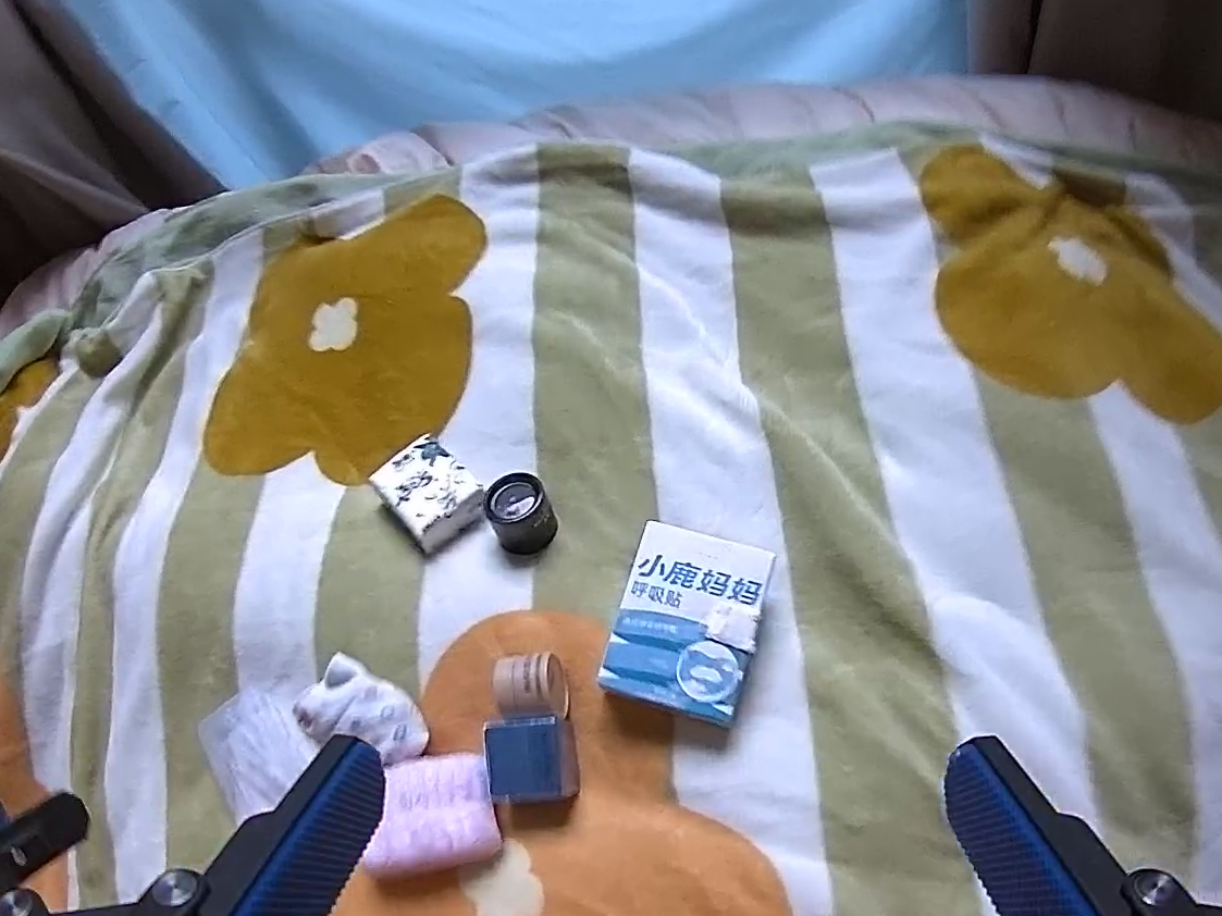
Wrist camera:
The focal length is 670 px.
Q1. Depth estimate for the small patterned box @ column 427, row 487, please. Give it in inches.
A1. 14.5 in

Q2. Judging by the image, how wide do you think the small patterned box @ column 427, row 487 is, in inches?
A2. 1.9 in

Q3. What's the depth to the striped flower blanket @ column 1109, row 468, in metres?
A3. 0.328 m

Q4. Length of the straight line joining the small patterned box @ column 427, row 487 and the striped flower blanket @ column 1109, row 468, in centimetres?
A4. 40.2 cm

